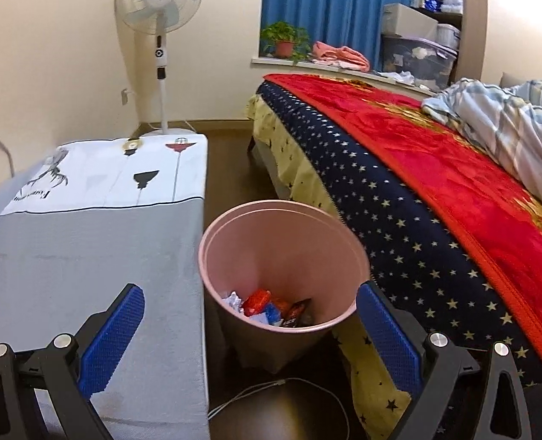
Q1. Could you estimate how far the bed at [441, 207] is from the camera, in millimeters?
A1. 264 mm.

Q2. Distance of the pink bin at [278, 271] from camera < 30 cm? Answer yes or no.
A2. No.

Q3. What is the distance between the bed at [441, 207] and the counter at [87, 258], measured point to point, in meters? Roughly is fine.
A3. 0.47 m.

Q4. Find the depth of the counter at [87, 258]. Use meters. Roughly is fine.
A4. 0.30 m.

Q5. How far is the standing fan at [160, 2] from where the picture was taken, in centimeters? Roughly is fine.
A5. 83 cm.

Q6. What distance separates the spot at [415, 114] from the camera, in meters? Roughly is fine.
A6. 0.76 m.

